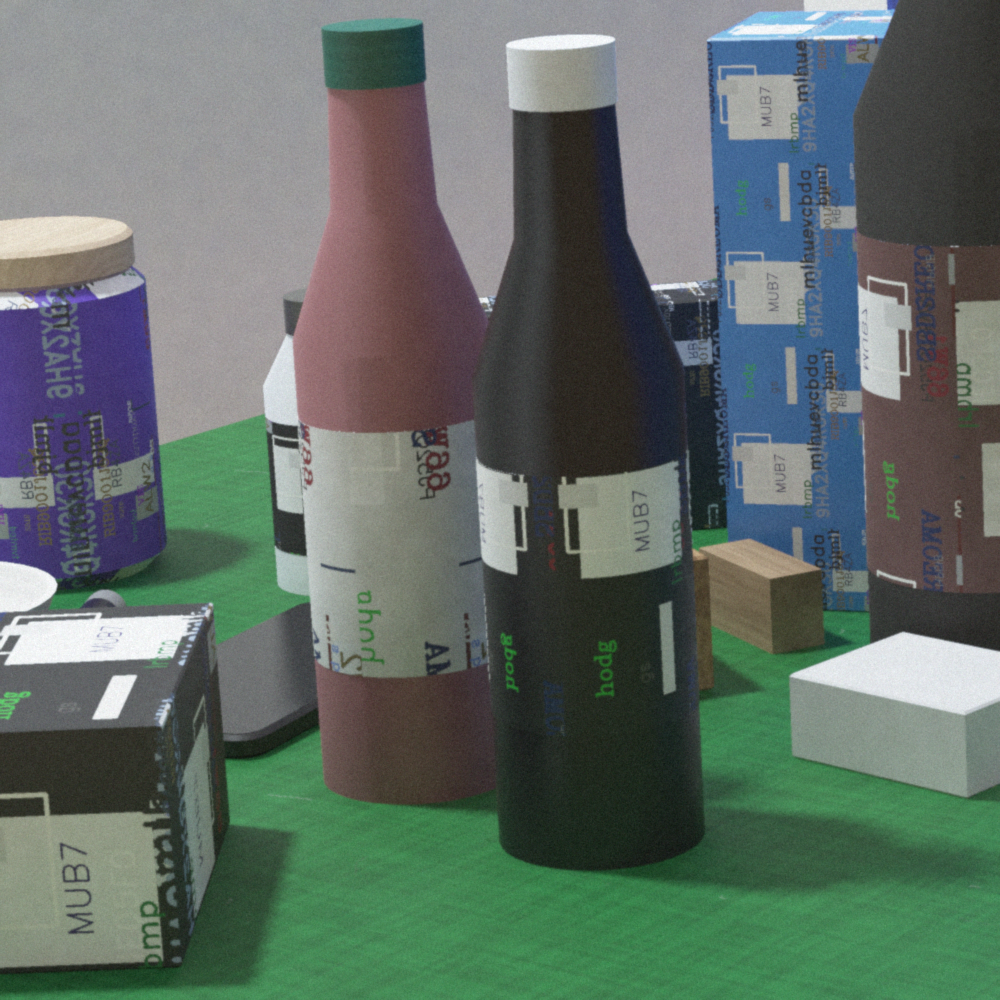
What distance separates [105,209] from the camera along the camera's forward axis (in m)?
1.844

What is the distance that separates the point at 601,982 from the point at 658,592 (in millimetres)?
123

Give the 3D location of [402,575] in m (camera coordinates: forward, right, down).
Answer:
(1.080, -0.029, 0.022)

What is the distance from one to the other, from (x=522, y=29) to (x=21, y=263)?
79.9 cm

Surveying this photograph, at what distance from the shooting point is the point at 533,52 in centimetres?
99.3

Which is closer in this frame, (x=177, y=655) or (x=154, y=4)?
(x=177, y=655)

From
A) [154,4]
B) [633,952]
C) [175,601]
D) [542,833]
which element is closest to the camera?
[633,952]

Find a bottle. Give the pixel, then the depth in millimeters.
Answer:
(391, 446), 1070 millimeters

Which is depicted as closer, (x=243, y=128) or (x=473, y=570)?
(x=473, y=570)

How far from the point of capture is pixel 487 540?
3.374ft

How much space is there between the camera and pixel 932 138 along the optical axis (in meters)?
1.109

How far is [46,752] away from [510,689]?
14.1 centimetres

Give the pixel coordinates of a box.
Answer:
(904, 714)

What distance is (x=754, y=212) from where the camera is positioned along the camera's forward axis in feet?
4.086

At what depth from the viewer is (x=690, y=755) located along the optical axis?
40.95 inches

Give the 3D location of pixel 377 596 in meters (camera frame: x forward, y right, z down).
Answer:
(1.083, -0.036, 0.029)

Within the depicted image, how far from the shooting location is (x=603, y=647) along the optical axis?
3.334 feet

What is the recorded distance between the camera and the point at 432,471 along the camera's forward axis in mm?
1074
